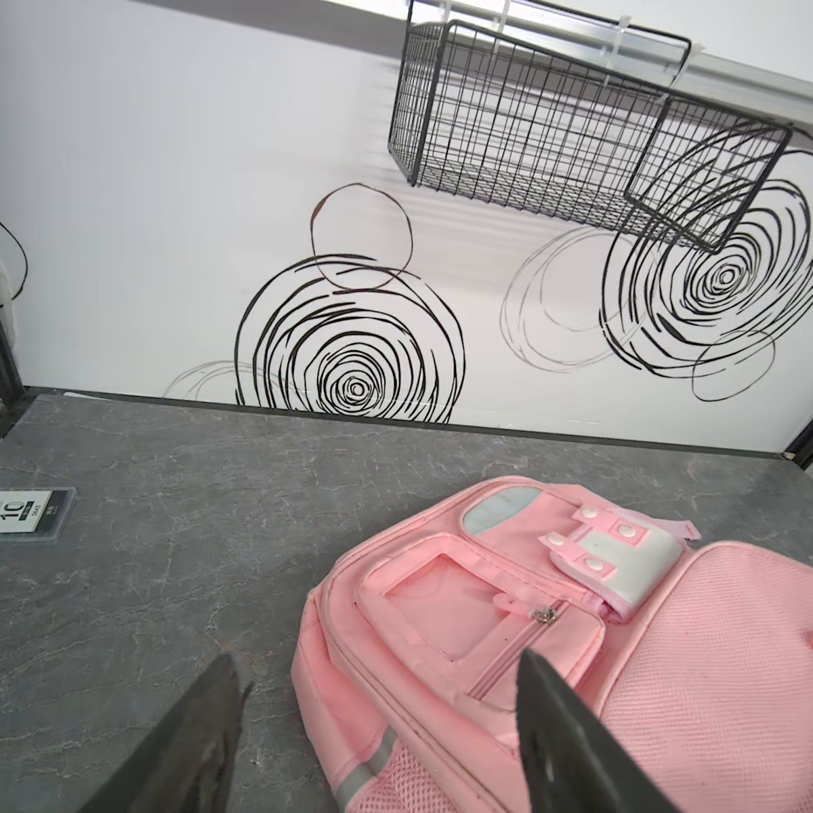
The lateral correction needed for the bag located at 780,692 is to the right.
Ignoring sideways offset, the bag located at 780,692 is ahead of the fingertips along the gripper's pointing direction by 10.1 cm.
